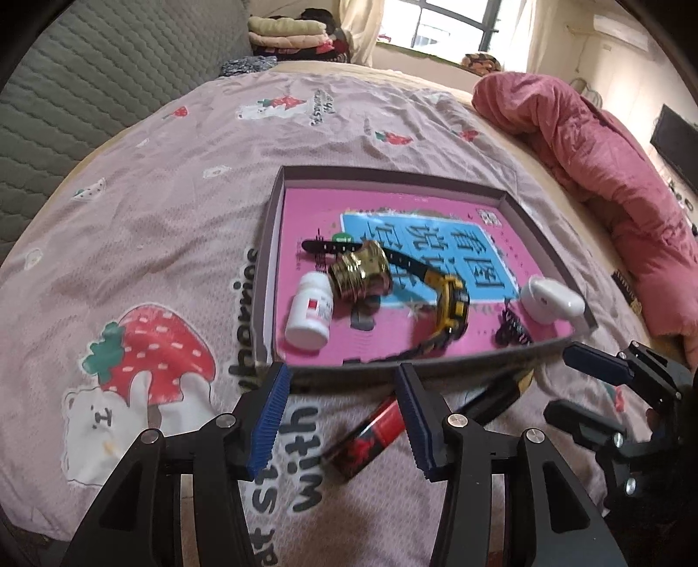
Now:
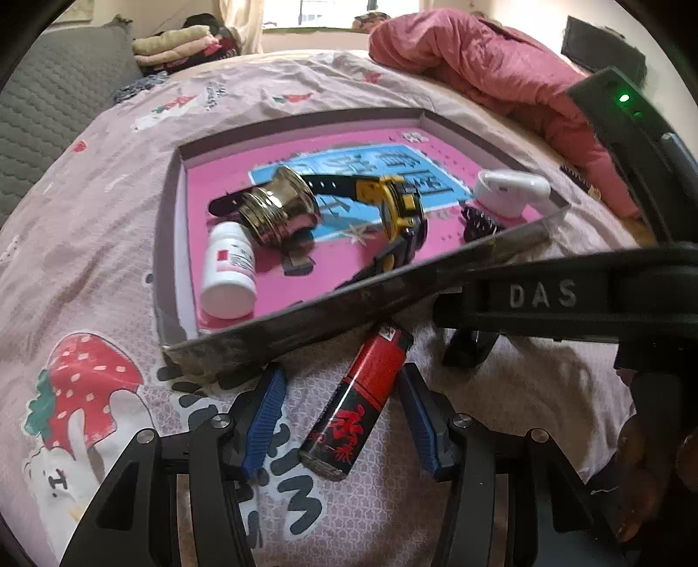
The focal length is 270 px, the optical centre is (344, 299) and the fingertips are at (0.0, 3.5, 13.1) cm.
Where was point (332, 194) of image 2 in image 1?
[405, 269]
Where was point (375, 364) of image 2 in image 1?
[393, 414]
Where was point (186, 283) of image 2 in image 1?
[271, 304]
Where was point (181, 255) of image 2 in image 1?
[271, 277]
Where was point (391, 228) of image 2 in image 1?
[440, 321]
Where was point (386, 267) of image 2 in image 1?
[426, 349]
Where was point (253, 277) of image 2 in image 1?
[329, 326]
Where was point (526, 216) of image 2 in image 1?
[556, 327]
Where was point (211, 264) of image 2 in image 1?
[302, 307]
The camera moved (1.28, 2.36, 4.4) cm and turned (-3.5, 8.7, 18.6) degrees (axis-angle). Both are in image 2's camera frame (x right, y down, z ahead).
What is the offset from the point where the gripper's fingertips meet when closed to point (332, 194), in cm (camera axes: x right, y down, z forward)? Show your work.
Same point in image 1: (405, 269)
Lens distortion: too large to triangulate
Estimated depth: about 16.5 cm
Right of the camera: about -0.8 cm
Down from the camera: about -6.8 cm
Offset = (right, down, depth) - fingertips = (-0.8, -6.8, 16.5) - (0.0, 3.5, 13.1) = (-0.8, -10.3, 3.4) cm
Would the fingertips close on that exact spot? no
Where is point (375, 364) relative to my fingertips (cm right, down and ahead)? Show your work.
Same point in image 1: (393, 414)
Lens distortion: too large to triangulate
Estimated depth: about 12.1 cm
Right of the camera = (x - centre x) * depth / focal length = (375 - 344) * 12.1 / 270 = 1.4 cm
Down from the camera = (y - centre y) * depth / focal length = (364 - 299) * 12.1 / 270 = 2.9 cm
Offset = (right, down, depth) - fingertips = (1.4, 2.9, 12.1) - (0.0, 3.5, 13.1) = (1.4, -0.6, -1.0) cm
Would the fingertips close on that exact spot? yes
